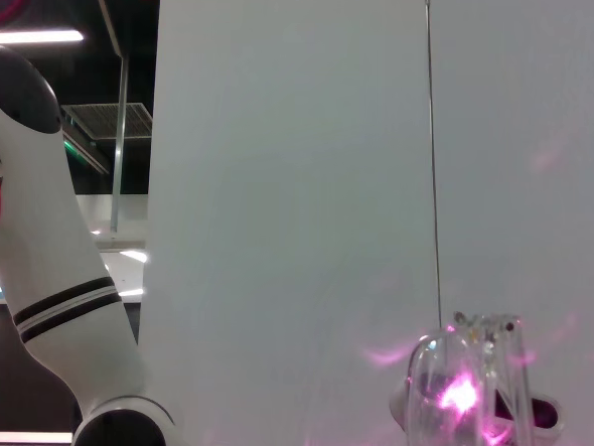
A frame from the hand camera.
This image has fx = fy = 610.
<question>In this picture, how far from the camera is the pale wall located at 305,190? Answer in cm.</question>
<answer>78.8 centimeters</answer>
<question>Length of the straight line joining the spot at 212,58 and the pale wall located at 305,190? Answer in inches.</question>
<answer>9.6 inches</answer>
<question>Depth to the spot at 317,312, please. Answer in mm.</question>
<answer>735 millimeters</answer>
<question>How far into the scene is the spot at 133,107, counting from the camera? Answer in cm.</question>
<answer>381.5 centimeters</answer>
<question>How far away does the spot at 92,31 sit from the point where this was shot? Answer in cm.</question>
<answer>366.1 centimeters</answer>
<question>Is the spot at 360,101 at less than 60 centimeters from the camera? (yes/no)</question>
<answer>No</answer>
